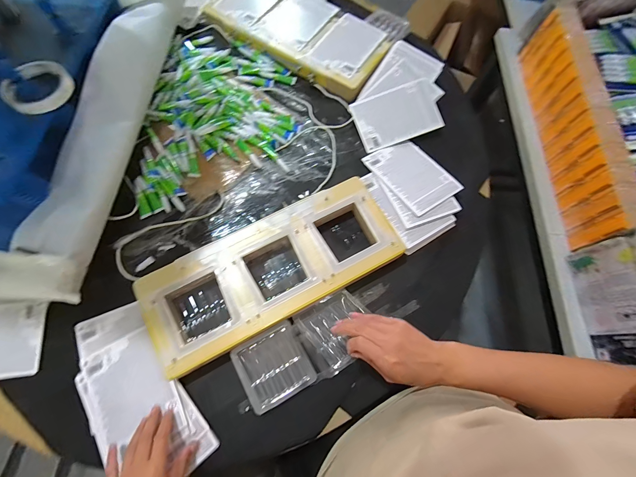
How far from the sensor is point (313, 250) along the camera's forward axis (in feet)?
1.638

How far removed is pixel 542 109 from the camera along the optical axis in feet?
2.113

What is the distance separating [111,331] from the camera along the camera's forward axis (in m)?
0.482

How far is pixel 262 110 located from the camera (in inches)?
24.47

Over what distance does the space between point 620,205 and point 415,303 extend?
1.155 ft

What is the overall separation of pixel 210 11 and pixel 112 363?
0.770 m

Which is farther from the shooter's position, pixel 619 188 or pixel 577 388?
pixel 619 188

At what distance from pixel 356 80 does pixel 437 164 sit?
253 mm

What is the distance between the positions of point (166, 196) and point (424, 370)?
51.7 cm

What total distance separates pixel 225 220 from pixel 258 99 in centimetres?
28.1

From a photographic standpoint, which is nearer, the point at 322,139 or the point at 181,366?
the point at 181,366

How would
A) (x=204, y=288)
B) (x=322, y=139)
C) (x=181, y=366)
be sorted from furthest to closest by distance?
(x=322, y=139) → (x=204, y=288) → (x=181, y=366)

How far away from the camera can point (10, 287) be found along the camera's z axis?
43.4 cm

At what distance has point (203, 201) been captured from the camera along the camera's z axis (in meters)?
0.558

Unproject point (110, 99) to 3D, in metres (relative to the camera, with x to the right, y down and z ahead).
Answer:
(-0.358, -0.239, 0.506)

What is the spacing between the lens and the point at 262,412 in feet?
1.432

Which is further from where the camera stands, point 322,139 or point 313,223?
point 322,139

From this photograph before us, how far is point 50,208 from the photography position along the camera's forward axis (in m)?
0.444

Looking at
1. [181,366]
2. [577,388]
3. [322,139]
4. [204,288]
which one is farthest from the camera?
[322,139]

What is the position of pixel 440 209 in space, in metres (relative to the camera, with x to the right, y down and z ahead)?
(0.227, -0.054, 0.546)

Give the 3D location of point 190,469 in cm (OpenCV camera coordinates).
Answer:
(-17.6, 31.7, 40.2)

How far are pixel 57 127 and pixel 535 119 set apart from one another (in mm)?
932

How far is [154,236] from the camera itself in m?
0.537
